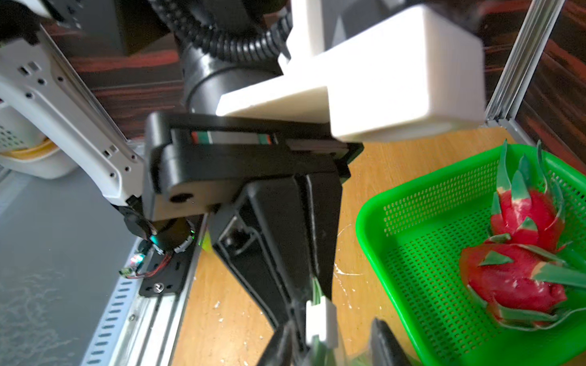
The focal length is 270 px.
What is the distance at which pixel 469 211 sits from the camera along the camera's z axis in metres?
0.470

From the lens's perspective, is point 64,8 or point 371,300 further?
point 371,300

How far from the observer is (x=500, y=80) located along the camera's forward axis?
608mm

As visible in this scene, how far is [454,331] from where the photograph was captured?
360 mm

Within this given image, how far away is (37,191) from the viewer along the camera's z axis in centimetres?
70.7

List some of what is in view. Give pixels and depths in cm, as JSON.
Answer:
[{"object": "green basket", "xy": [426, 261], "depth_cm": 42.8}]

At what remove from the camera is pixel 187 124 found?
96 millimetres

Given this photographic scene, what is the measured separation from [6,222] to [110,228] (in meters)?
0.241

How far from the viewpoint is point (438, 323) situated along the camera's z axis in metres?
0.368

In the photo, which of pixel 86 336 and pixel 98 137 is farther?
pixel 86 336

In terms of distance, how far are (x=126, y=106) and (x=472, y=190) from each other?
81.5 centimetres

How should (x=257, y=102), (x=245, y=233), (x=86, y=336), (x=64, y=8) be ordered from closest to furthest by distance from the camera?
(x=257, y=102) < (x=245, y=233) < (x=64, y=8) < (x=86, y=336)

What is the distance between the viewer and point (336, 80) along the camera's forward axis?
0.067m

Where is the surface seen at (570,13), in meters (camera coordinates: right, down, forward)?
(0.531, -0.304, 0.449)

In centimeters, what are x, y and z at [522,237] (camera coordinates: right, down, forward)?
(33.2, 7.4, 34.7)

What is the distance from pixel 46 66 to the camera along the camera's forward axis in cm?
32.4

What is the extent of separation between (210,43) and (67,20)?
120 millimetres
